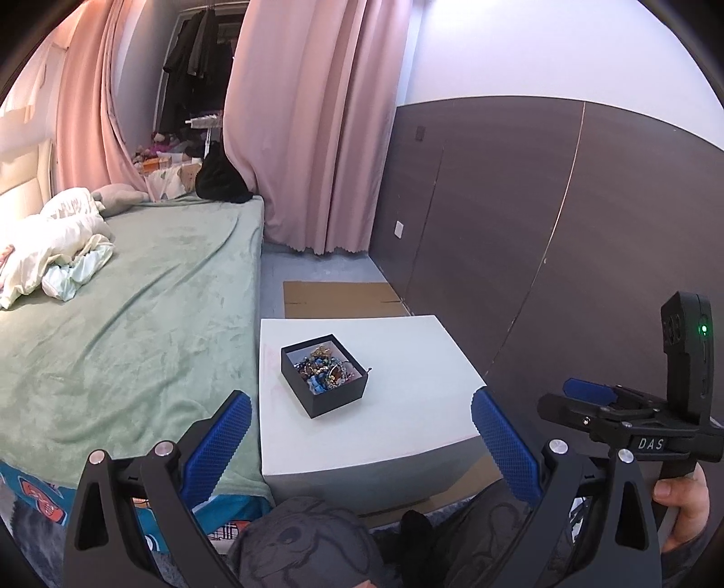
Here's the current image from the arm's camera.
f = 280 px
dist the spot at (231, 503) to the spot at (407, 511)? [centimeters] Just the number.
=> 57
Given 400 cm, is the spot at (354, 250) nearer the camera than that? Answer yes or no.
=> yes
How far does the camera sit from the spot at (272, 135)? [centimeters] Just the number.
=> 143
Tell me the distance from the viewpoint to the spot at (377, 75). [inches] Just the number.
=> 52
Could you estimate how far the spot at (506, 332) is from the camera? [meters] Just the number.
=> 0.88
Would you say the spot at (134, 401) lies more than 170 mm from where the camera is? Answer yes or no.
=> yes
